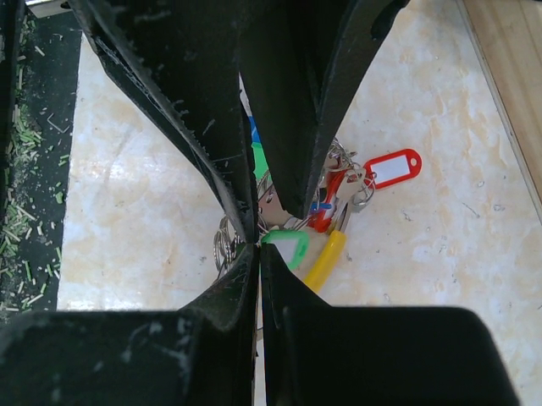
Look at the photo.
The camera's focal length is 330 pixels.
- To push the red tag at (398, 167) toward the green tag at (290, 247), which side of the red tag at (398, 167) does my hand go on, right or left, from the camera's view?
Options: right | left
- right
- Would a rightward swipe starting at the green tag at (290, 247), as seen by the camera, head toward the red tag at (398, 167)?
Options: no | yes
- yes
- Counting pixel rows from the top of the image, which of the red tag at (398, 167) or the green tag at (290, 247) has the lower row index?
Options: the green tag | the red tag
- the red tag
